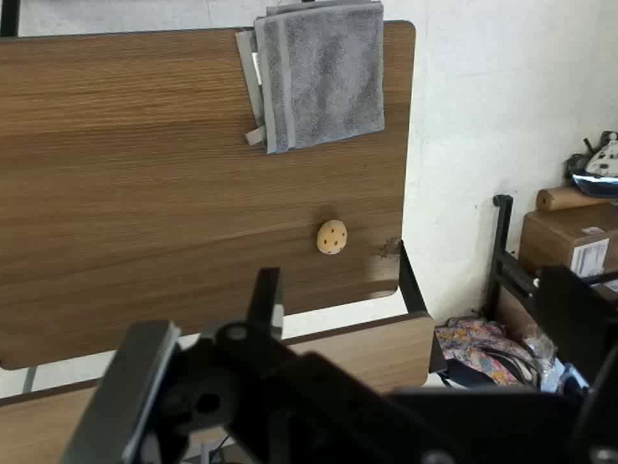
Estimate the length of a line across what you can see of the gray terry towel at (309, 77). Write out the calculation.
Actual span: about 16.1 cm
Opposite edges: (262, 82), (382, 70)
Span in pixels = sqrt((382 - 262)^2 + (82 - 70)^2) = 121 px
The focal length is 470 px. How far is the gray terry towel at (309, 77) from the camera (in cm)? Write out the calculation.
Distance from the camera = focal length * actual span / span in pixels = 470 * 16.1 / 121 = 62.5 cm
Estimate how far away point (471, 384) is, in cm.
148.1
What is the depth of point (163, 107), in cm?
58.6
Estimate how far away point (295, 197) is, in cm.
69.2
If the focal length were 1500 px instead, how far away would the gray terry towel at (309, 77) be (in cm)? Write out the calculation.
Distance from the camera = focal length * actual span / span in pixels = 1500 * 16.1 / 121 = 199.6 cm
